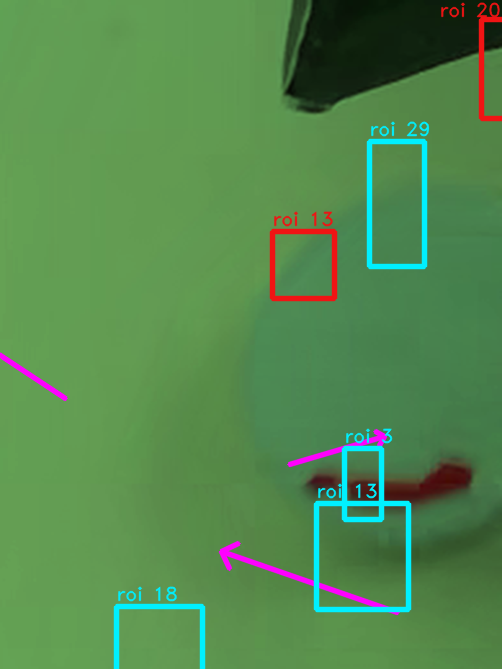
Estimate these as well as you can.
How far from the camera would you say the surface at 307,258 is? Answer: About 16.6 cm from the camera.
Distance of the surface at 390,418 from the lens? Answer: Approximately 15.1 cm.
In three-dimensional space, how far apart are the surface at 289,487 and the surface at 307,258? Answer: That's roughly 3.7 cm.
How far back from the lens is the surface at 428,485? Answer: About 14.5 cm.
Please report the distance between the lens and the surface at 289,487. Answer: Its depth is about 15.8 cm.
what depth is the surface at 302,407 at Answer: About 16.0 cm from the camera.
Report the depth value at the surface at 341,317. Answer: Roughly 16.0 cm.
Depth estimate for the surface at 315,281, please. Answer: 16.4 cm.
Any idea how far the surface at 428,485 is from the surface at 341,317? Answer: 3.0 cm or so.
